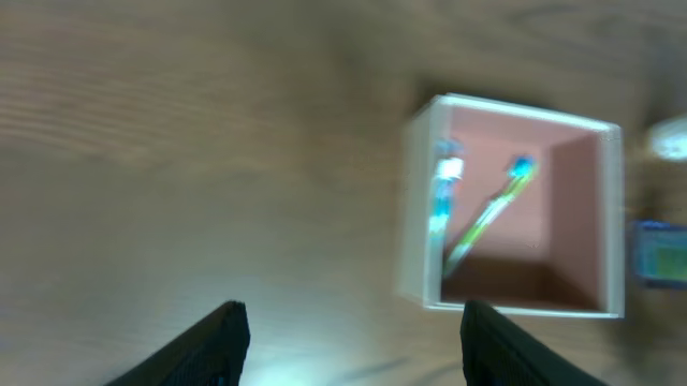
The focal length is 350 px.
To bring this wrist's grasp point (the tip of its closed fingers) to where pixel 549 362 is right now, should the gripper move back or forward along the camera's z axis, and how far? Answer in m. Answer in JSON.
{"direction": "back", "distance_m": 0.029}

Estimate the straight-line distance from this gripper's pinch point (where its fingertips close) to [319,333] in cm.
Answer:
29.1

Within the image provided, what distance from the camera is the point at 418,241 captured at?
0.35m

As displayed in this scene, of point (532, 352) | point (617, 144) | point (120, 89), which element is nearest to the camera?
point (532, 352)

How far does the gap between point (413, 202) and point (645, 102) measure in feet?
1.27

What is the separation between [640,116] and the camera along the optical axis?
478 millimetres

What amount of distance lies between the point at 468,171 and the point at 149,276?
1.191 feet

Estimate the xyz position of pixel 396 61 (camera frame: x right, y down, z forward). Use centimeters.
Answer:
(6.0, -15.8, 41.5)

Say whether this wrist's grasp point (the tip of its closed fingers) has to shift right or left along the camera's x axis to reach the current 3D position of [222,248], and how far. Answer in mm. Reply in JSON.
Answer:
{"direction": "left", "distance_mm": 125}

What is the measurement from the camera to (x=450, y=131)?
0.41 metres

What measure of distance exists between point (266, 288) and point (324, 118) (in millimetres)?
194

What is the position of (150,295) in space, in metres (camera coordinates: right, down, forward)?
(-0.190, 0.099, 0.336)

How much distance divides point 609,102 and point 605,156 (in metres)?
0.17

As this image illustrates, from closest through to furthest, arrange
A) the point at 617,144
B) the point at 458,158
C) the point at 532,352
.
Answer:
the point at 532,352
the point at 458,158
the point at 617,144

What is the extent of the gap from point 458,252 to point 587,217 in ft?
0.47

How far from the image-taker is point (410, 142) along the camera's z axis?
1.323ft

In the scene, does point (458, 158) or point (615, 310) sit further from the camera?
point (458, 158)

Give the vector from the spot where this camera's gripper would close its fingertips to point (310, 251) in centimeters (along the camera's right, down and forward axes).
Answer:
(-3.7, 2.8, 27.6)

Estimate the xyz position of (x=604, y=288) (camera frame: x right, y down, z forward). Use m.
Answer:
(0.258, 0.095, 0.344)

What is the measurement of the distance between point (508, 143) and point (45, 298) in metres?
0.51

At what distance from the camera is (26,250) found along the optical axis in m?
0.32

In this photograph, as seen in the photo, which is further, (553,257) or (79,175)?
(553,257)

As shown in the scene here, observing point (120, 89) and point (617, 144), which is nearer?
point (120, 89)

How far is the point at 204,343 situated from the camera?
0.07 metres

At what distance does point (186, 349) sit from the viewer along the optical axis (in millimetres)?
71

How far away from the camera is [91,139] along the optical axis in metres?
0.34

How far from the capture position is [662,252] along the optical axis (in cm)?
40.8
